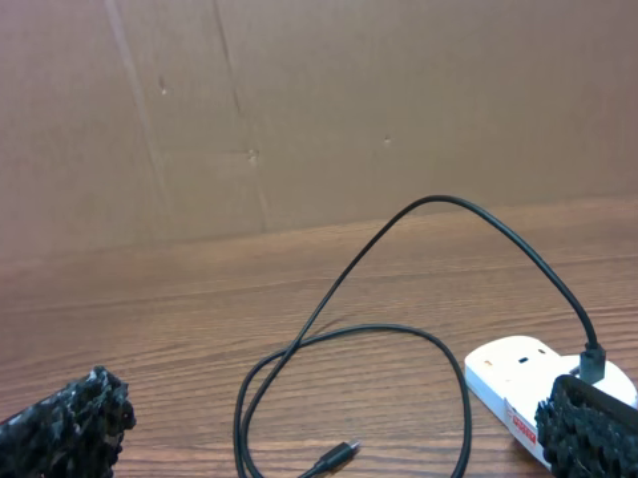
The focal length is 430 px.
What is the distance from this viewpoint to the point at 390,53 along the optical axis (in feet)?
1.778

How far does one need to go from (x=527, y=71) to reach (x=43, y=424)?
23.77 inches

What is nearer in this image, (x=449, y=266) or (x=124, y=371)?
(x=124, y=371)

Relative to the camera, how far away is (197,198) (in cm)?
65.8

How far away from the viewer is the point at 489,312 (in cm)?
39.4

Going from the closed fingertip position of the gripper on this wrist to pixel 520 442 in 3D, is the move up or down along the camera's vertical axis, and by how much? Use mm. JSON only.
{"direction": "down", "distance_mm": 98}

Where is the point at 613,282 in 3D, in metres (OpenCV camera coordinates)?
(0.286, 0.042, 0.401)

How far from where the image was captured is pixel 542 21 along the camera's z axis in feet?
1.657

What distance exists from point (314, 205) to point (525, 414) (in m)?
0.444

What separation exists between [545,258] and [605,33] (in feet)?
0.956

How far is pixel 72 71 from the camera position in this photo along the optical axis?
60.1cm

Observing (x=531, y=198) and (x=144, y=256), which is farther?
(x=144, y=256)

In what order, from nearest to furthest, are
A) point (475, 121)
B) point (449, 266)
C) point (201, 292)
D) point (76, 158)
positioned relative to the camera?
1. point (449, 266)
2. point (201, 292)
3. point (475, 121)
4. point (76, 158)

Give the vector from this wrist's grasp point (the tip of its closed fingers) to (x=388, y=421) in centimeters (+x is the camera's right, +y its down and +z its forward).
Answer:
(4.6, 9.7, 21.2)

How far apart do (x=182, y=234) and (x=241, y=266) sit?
16.3 cm

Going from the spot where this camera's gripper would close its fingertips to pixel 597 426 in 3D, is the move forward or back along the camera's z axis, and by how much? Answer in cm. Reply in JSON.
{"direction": "back", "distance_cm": 2.0}

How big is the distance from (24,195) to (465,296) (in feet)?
2.206

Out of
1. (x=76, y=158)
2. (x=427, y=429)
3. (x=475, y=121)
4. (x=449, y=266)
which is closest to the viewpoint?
(x=427, y=429)

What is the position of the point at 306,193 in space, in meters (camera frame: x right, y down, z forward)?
(-0.017, -0.067, 0.634)

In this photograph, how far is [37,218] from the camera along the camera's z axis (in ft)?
2.310

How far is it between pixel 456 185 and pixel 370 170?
0.124m

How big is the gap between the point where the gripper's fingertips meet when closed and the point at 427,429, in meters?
0.234

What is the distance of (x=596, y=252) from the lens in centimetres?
45.1

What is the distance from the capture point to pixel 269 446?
0.308 meters

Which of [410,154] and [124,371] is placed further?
[410,154]

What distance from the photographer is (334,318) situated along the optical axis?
0.433 m

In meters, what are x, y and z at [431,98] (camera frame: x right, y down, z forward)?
(0.149, -0.185, 0.559)
